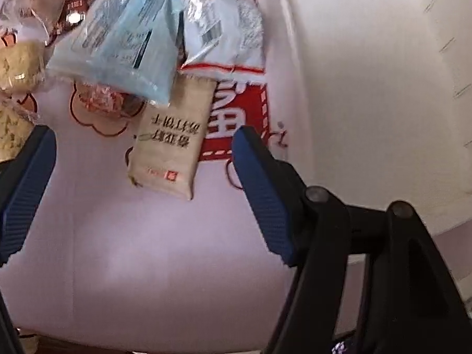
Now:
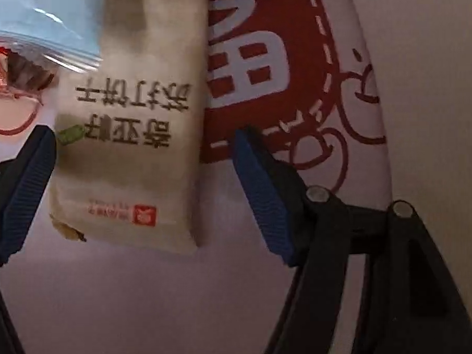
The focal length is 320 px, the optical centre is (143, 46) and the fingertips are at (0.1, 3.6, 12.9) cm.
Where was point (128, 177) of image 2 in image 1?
[167, 158]
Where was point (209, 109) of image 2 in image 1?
[205, 138]
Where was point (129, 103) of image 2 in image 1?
[174, 127]
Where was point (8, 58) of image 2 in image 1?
[124, 98]
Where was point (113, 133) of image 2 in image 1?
[164, 138]
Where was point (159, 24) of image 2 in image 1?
[190, 96]
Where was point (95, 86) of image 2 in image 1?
[160, 118]
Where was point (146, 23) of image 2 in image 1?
[184, 95]
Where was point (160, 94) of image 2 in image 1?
[187, 126]
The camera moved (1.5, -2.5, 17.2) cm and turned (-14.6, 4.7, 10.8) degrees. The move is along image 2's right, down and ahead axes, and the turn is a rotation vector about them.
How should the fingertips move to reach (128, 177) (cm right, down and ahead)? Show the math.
In image 1: (167, 158)
Lens distortion: small
With the camera's turn undone = (167, 158) rotated by (14.6, -4.7, -10.8) degrees = (152, 69)
Disparity in y = 69 − 177 = -108 px
Pixels from centre = 69 − 46 = 23 px
Depth = (focal length × move down − pixels from centre × move ahead) ÷ disparity = (320 × (-2.5) − 23 × 17.2) ÷ (-108) = (-800 − 395.6) ÷ (-108) = -1195.6 ÷ (-108) = 11.1 cm
Right of the camera ≈ -0.6 cm
Down from the camera ≈ 4.8 cm
From the fingertips = (right, down, depth) − fingertips = (-0.6, 4.8, 11.1) − (0.1, 3.6, 12.9) = (-0.7, 1.2, -1.8) cm
Between the fingers? yes
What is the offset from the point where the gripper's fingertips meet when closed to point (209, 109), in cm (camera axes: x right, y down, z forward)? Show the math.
In image 1: (205, 138)
Lens distortion: too large to triangulate
Estimated depth ≈ 12.7 cm
Right of the camera = (x − centre x) × depth ÷ focal length = (209 − 143) × 12.7 ÷ 320 = 2.6 cm
Down from the camera = (y − centre y) × depth ÷ focal length = (109 − 46) × 12.7 ÷ 320 = 2.5 cm
From the fingertips = (right, down, depth) − fingertips = (2.6, 2.5, 12.7) − (0.1, 3.6, 12.9) = (2.5, -1.1, -0.2) cm
Between the fingers? maybe
